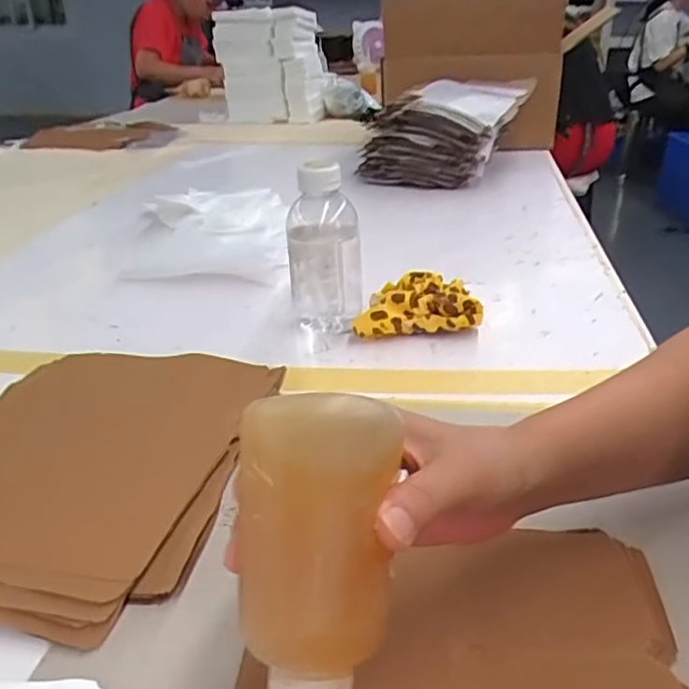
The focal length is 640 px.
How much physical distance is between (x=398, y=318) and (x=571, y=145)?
2.032m

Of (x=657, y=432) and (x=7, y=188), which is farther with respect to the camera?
(x=7, y=188)

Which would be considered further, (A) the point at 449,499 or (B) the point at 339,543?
(A) the point at 449,499

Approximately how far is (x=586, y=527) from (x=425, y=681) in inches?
5.67

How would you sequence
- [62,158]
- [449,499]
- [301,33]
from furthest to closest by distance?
[301,33], [62,158], [449,499]

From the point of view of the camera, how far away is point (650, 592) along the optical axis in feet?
1.067

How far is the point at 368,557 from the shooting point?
0.740 ft

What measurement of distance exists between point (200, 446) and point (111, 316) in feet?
0.937

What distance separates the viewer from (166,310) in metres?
0.692

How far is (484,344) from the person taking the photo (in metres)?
0.590

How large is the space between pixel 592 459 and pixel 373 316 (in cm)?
30.6

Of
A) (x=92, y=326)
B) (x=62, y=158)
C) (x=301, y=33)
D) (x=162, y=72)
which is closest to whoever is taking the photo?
(x=92, y=326)

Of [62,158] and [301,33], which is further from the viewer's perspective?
[301,33]

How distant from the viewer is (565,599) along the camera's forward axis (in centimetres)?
32.0

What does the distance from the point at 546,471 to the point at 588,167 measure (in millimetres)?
2515

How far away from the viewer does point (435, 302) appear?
1.983ft

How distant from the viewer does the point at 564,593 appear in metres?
0.323

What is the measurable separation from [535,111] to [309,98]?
28.37 inches

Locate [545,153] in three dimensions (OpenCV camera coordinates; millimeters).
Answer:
(436, -413, 1383)

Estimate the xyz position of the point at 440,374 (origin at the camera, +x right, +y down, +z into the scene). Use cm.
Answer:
(8.3, 2.6, 54.8)

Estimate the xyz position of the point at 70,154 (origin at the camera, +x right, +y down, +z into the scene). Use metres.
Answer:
(-0.600, -0.415, 1.397)

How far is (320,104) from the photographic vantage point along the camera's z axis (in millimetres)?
1854

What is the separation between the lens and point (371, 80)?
9.047 feet
